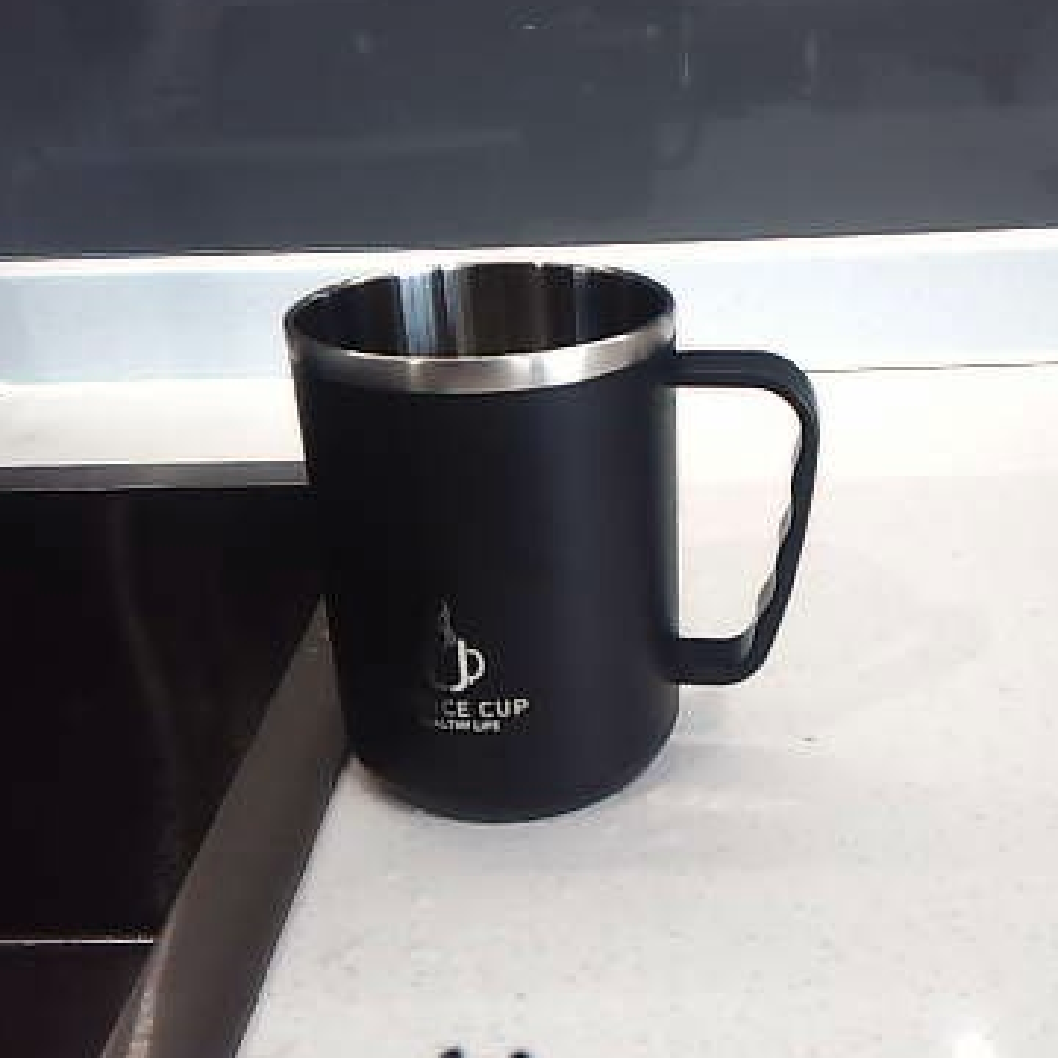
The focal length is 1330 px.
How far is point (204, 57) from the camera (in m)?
0.56
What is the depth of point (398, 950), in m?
0.26
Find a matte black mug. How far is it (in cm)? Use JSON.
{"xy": [486, 404], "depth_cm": 25.5}
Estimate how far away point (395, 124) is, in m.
0.57
